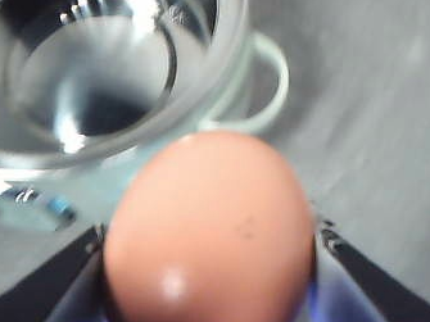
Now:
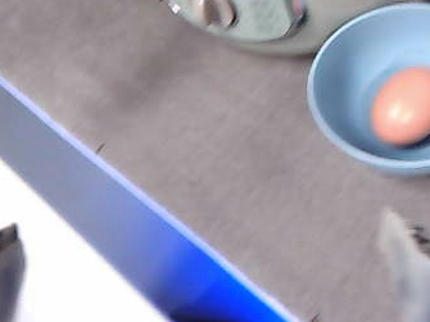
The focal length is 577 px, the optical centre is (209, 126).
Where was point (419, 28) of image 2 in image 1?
hidden
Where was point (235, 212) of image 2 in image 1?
out of view
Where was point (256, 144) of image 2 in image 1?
out of view
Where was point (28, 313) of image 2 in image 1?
out of view
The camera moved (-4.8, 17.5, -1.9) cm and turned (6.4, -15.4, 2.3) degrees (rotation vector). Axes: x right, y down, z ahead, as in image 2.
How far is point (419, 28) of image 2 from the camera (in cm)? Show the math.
In image 1: hidden, so can't triangulate
Depth ≈ 39.3 cm
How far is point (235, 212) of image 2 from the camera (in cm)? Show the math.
In image 1: out of view, so can't triangulate
Depth ≈ 40.9 cm
